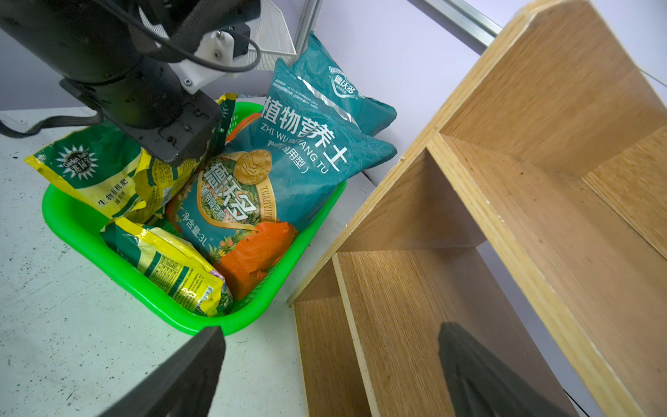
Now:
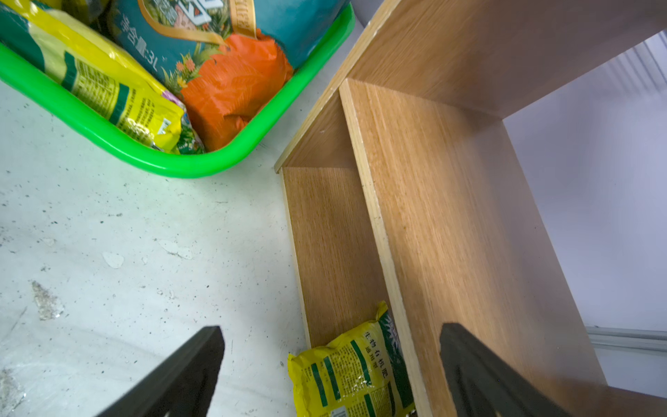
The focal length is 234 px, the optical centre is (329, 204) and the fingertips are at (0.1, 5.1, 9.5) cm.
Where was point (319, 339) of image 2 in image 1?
out of view
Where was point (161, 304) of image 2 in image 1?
out of view
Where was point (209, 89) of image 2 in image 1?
[241, 257]
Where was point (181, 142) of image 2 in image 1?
[218, 302]
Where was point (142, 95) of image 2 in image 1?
[196, 272]
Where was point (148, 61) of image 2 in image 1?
[199, 240]
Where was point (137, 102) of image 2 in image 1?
[192, 276]
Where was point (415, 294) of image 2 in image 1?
out of view
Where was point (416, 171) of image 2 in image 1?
[396, 319]
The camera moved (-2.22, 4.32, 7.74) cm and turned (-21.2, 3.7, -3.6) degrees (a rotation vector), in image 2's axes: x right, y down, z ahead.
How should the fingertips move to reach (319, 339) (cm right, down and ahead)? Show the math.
Match in image 1: out of view, so can't triangulate
Depth ≈ 27.1 cm
Right of the camera ≈ -1.2 cm
Down from the camera ≈ 14.6 cm
From the fingertips = (right, down, depth) - fingertips = (-1.2, 14.6, 27.1) - (0.1, 5.1, 9.5) = (-1.3, 9.5, 17.6) cm
Would the fingertips close on that exact spot? no
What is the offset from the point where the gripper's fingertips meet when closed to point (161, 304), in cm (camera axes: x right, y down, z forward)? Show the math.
Match in image 1: out of view, so can't triangulate
Depth ≈ 22.1 cm
Right of the camera ≈ -15.9 cm
Down from the camera ≈ 8.8 cm
From the fingertips = (right, down, depth) - fingertips = (-15.9, 8.8, 22.1) - (0.1, 5.1, 9.5) = (-16.0, 3.7, 12.6) cm
Would the fingertips close on that exact spot? no
